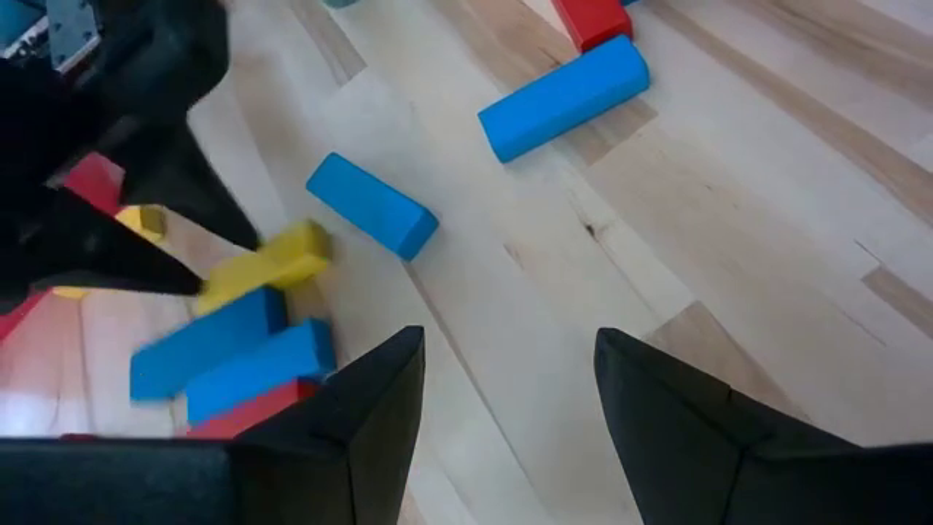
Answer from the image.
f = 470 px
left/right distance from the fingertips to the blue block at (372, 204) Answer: left by 5.8 cm
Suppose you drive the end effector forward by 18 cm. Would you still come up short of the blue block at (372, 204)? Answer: no
